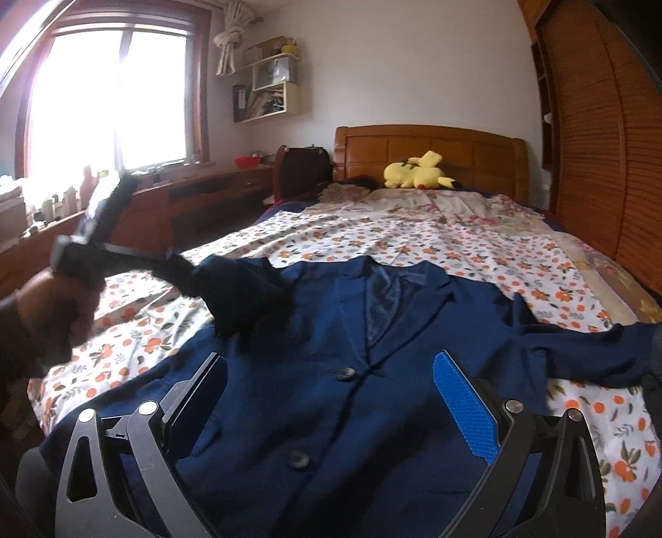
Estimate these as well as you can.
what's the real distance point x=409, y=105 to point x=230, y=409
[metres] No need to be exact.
2.1

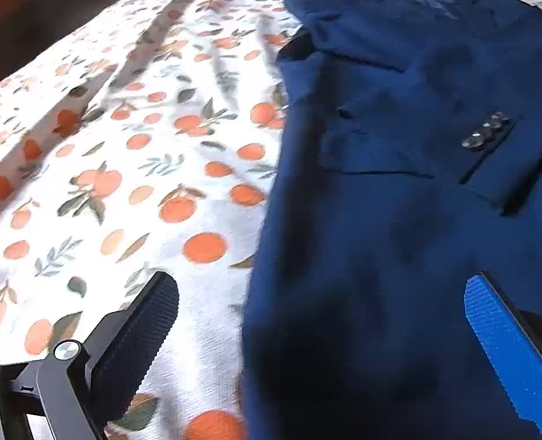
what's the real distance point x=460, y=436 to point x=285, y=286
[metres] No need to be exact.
0.1

